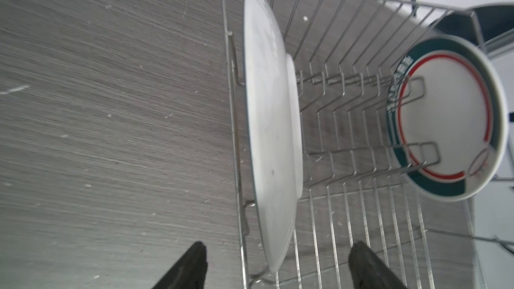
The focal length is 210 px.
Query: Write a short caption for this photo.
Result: Dishes drying in a rack
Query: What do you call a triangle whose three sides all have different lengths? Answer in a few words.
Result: A scalene triangle
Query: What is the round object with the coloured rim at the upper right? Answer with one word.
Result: Plate
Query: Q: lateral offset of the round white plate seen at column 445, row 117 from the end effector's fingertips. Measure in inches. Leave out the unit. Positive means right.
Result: 7.8
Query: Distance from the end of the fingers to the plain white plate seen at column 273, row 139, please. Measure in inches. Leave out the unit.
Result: 1.9
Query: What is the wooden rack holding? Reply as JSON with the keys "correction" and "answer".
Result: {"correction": "The rack is made of metal wire, not wood.", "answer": "plates"}
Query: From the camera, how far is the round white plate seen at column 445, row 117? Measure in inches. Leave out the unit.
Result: 9.5
